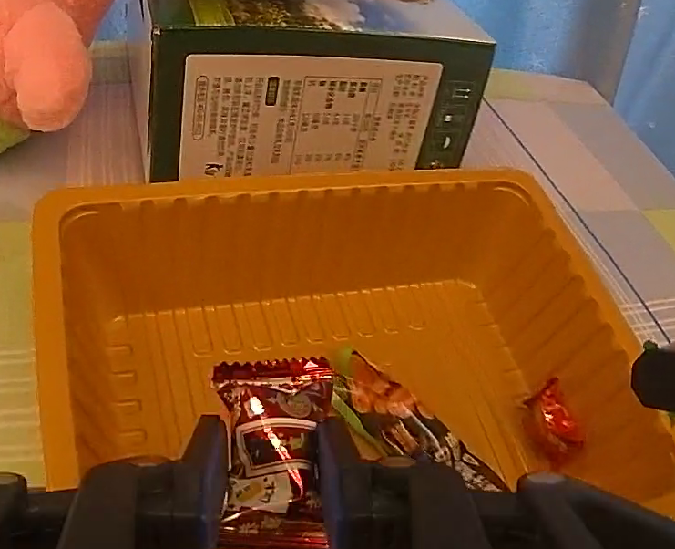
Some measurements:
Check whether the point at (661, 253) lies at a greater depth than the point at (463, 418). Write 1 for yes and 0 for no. 1
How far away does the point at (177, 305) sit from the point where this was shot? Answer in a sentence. The point at (177, 305) lies at roughly 34.0 centimetres from the camera.
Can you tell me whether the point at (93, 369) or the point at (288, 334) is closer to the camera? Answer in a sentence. Of the point at (93, 369) and the point at (288, 334), the camera is closer to the point at (93, 369).
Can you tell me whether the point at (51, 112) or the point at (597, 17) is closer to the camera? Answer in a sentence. Between the point at (51, 112) and the point at (597, 17), the one that comes first in depth is the point at (51, 112).
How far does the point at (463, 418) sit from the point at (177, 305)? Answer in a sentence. The estimated distance from the point at (463, 418) to the point at (177, 305) is 15.6 centimetres.
